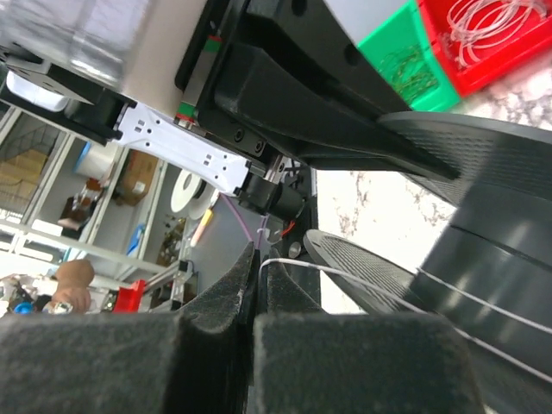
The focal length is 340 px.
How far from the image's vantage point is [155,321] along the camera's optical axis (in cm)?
3.3

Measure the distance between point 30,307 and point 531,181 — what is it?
111.0 centimetres

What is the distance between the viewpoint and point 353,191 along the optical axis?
0.553m

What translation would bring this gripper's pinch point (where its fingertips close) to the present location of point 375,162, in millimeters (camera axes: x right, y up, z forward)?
(54, 43, 19)

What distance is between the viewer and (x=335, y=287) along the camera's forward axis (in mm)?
505

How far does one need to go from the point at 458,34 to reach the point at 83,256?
2.245m

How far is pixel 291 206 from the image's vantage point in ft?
2.002

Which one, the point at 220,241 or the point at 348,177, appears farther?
the point at 220,241

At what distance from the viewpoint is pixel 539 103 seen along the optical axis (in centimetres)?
37.0

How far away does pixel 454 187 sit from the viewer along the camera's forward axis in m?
0.177

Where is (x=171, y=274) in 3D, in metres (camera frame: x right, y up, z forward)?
(-0.313, -0.190, 0.983)

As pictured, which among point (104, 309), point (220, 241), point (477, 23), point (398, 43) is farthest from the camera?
point (104, 309)

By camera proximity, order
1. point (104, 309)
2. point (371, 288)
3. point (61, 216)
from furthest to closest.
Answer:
point (61, 216)
point (104, 309)
point (371, 288)

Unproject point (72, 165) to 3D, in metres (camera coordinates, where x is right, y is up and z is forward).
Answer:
(-1.432, 0.308, 2.329)

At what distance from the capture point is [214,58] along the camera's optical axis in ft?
0.362

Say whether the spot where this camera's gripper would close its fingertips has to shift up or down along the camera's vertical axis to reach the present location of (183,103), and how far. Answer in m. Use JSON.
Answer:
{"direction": "up", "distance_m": 0.056}

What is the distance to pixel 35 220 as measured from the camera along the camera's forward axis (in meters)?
2.112

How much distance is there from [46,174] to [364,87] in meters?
2.457

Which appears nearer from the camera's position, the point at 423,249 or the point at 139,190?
the point at 423,249

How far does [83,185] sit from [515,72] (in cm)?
257.7

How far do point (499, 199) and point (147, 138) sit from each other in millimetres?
434

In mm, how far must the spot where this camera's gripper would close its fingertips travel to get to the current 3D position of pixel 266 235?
552

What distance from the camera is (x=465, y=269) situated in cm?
15.2

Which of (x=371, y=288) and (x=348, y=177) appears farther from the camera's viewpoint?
(x=348, y=177)

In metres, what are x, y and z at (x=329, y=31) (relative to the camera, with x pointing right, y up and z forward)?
(0.018, 0.065, 0.123)

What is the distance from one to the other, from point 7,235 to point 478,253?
246.3 centimetres

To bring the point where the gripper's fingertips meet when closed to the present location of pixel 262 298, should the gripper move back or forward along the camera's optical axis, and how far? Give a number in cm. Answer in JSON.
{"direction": "back", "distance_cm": 6.1}
